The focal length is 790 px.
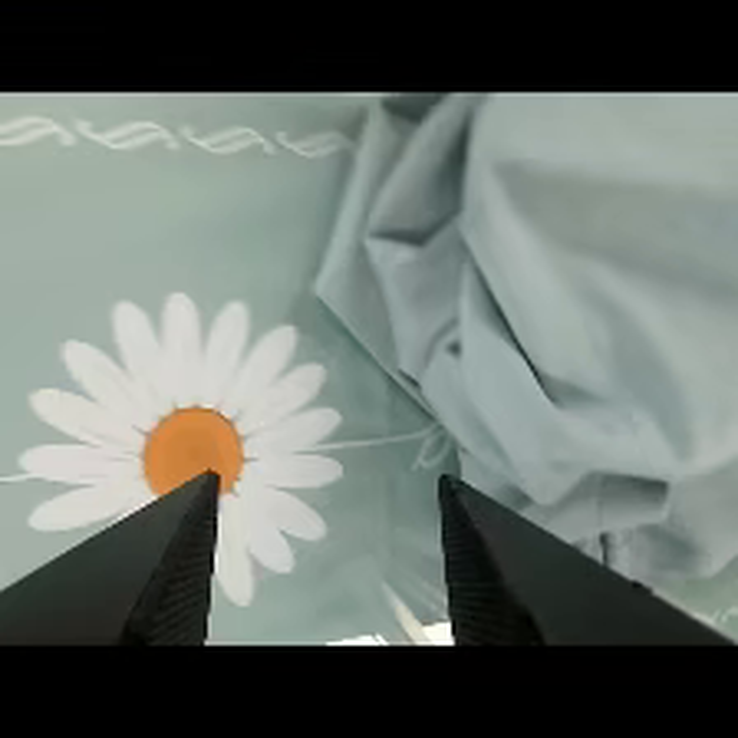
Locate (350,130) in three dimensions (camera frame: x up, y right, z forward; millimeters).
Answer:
(96, 3, 301)

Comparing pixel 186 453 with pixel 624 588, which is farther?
pixel 186 453

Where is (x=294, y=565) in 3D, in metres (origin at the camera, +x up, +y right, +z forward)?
(-0.073, -0.020, 0.316)

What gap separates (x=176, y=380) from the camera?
287 mm

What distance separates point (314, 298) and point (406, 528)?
4.19 inches

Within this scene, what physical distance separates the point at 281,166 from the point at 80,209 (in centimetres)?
7.4

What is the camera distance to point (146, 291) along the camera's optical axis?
0.28 m

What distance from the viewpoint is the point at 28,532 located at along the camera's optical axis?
0.892 ft

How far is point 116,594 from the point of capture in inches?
3.04

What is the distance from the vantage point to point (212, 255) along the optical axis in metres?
0.29

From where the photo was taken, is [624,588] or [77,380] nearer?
[624,588]

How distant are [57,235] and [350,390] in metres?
0.12

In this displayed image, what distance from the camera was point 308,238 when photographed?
0.984 ft

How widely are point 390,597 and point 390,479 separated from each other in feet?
0.17

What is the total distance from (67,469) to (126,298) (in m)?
0.06

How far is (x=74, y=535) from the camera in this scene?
0.28 m

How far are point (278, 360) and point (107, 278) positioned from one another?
0.229 ft

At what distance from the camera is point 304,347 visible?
306 millimetres

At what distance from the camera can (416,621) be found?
13.51 inches

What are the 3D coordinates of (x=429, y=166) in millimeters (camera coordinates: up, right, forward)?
(85, 34, 313)

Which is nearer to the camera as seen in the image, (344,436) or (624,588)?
(624,588)
